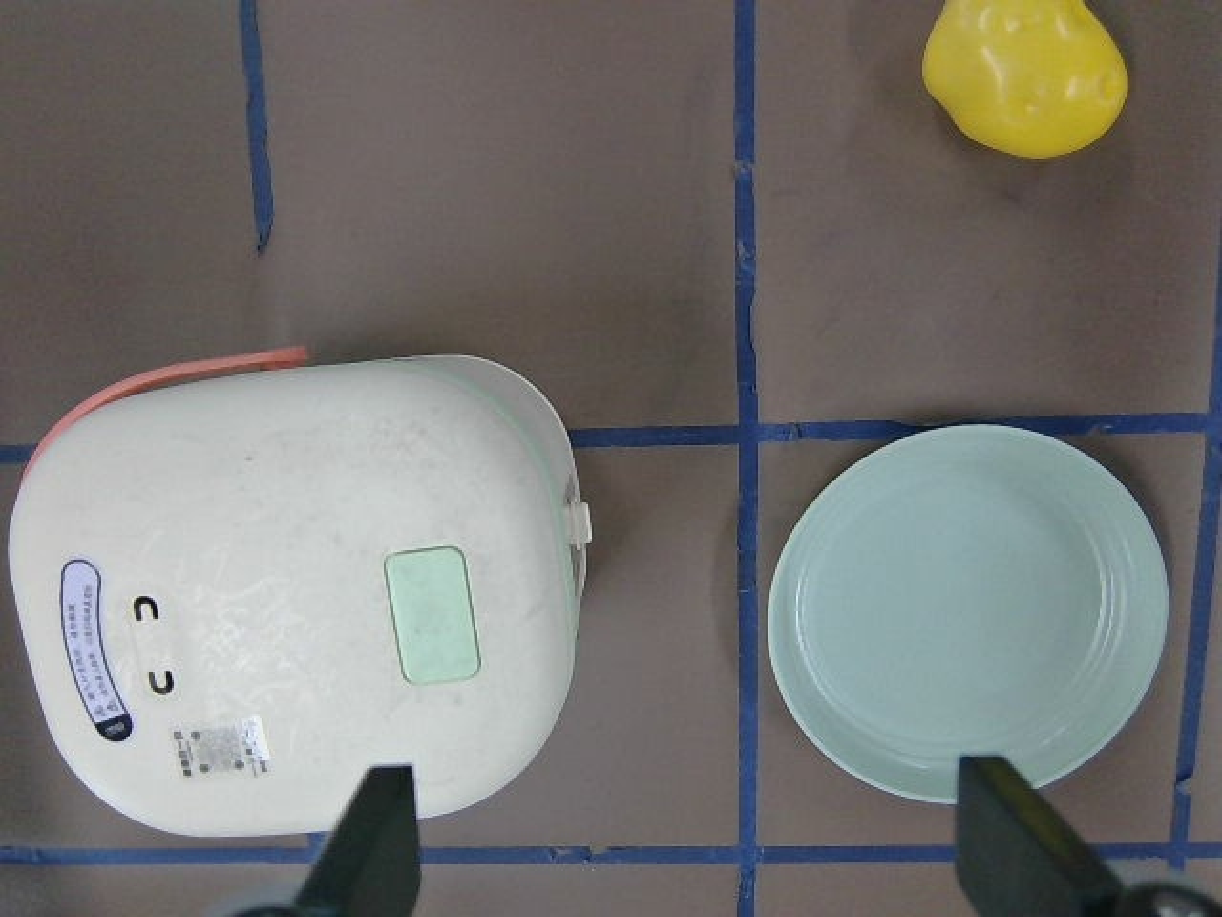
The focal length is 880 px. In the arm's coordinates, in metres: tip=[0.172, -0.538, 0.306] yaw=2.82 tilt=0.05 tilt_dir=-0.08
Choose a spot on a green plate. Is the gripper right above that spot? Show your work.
Green plate: pixel (969, 597)
Where the gripper would land: (669, 506)
Gap right in the picture ≈ 0.157 m
Gap up in the picture ≈ -0.050 m
Picture right, in the arm's axes = (cos(yaw), sin(yaw)) = (cos(2.82), sin(2.82)) = (-0.949, 0.316)
Picture up, in the arm's axes = (-sin(yaw), cos(yaw)) = (-0.316, -0.949)
Move = gap right * picture right + gap up * picture up = 0.157 * (-0.949, 0.316) + (-0.050) * (-0.316, -0.949) = (-0.133, 0.097) m
New position = tip + move = (0.172, -0.538) + (-0.133, 0.097) = (0.039, -0.441) m
Distance to move = sqrt((-0.133)^2 + 0.097^2) = 0.165 m
Lined up (within 0.02 m)? 0.165 >= 0.02, so no
